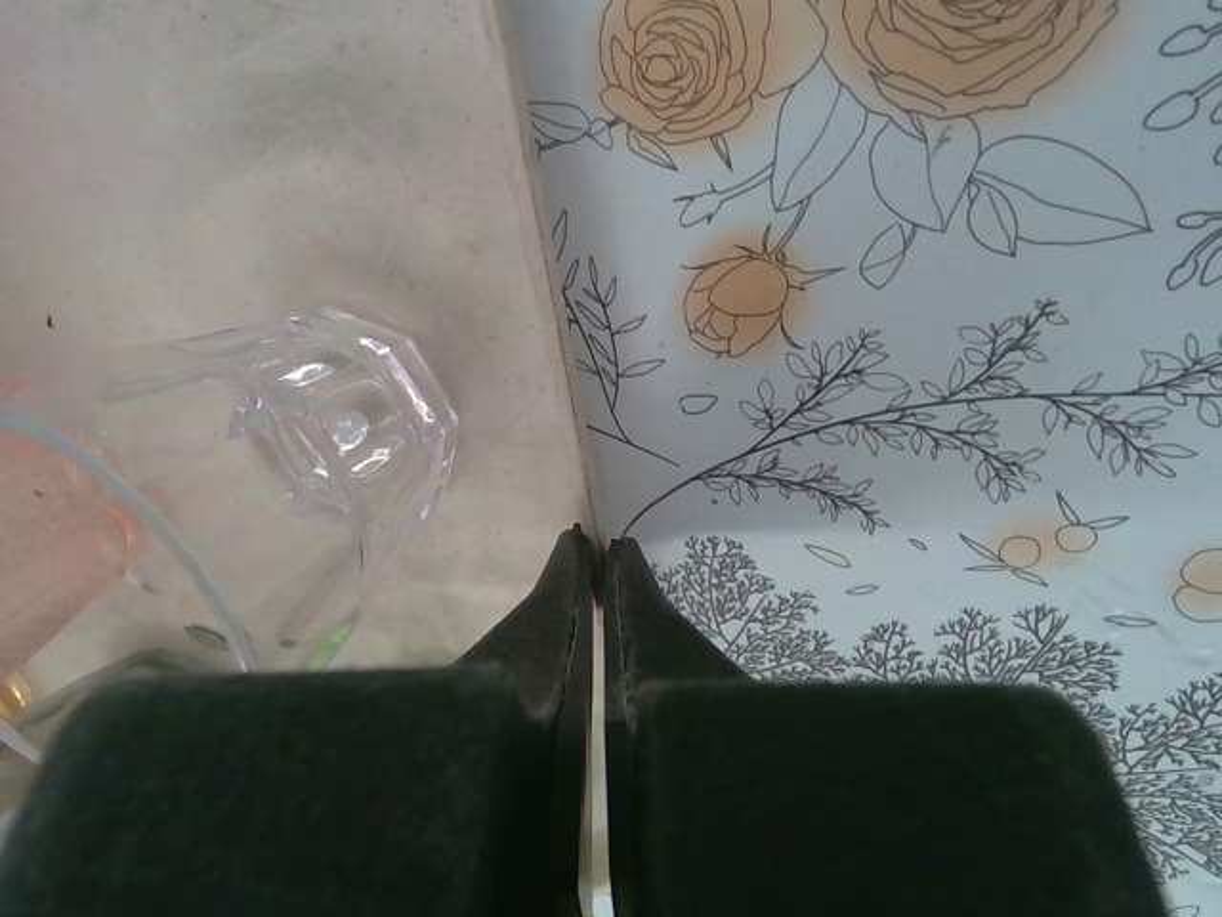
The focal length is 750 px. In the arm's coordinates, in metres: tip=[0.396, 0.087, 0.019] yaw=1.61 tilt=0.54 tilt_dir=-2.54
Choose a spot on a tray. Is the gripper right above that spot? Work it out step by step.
Tray: at (230, 172)
Where the gripper would land: (617, 533)
Gap right in the image: about -0.079 m
Gap up in the image: about 0.069 m
Image right, in the arm's axes = (cos(yaw), sin(yaw)) = (cos(1.61), sin(1.61)) = (-0.039, 0.999)
Image up, in the arm's axes = (-sin(yaw), cos(yaw)) = (-0.999, -0.039)
Move = gap right * image right + gap up * image up = -0.079 * (-0.039, 0.999) + 0.069 * (-0.999, -0.039) = (-0.066, -0.082) m
Target = tip + move = (0.396, 0.087) + (-0.066, -0.082) = (0.330, 0.005) m
Length of the move = sqrt((-0.066)^2 + (-0.082)^2) = 0.105 m
Lined up (within 0.02 m)? 0.105 >= 0.02, so no
